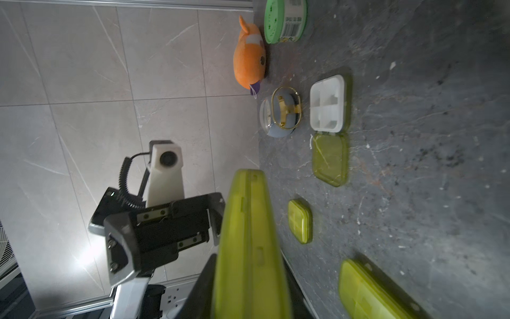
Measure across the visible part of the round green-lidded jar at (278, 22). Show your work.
Real size ~ 8.0 cm
Edges: (263, 22), (306, 22)
Apparent size = 306 - 263 = 43 px
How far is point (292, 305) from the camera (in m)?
0.060
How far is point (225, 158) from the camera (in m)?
0.733
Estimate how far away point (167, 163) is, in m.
0.221
